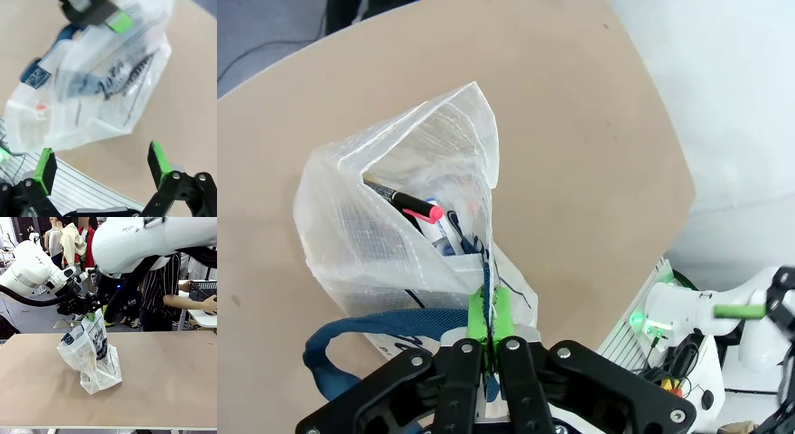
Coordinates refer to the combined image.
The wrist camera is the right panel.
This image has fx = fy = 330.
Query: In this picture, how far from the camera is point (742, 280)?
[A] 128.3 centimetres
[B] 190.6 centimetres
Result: A
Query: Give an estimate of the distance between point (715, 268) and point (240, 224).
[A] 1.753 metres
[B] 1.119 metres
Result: A
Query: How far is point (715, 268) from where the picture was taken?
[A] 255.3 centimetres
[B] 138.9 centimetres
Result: B
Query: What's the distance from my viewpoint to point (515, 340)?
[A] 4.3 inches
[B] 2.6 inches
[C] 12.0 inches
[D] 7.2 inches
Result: A
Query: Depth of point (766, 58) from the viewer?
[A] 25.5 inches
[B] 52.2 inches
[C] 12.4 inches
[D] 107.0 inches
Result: A
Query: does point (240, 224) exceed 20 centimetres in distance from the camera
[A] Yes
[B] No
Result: A
